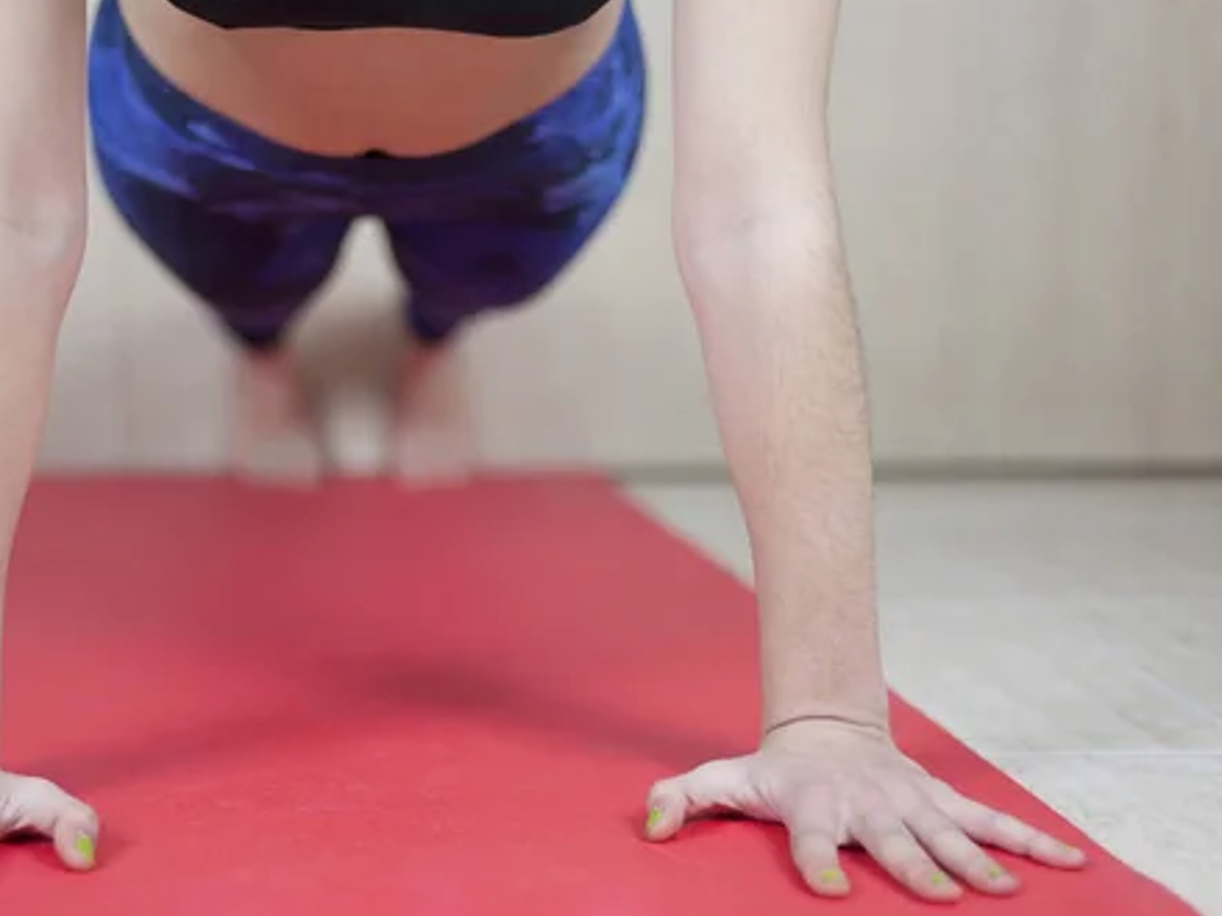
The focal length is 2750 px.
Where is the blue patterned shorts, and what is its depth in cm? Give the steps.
Position in the image: (313, 201)
Opposite edges: (107, 185), (619, 196)
Size in pixels = √((619 - 107)² + (196 - 185)²) = 512 px
Actual size ≈ 35.0 cm
Distance = focal length × actual size / size in pixels = 2750 × 35.0 / 512 = 188.0 cm
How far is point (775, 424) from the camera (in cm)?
136.9
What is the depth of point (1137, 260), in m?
2.59
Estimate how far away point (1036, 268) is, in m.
2.59
